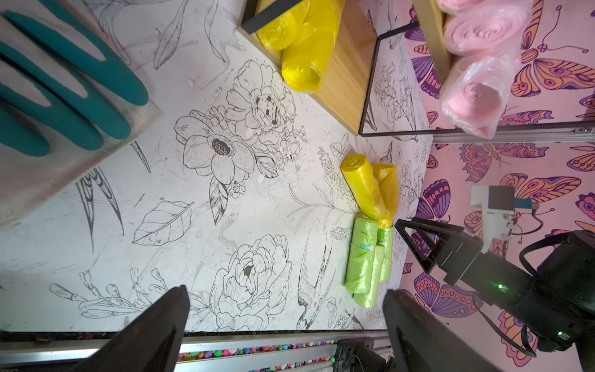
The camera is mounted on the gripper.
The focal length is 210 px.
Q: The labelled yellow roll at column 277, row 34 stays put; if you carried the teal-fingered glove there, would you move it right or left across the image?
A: right
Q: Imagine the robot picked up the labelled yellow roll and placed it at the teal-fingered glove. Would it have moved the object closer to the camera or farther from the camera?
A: closer
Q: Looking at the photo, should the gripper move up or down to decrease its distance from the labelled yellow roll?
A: up
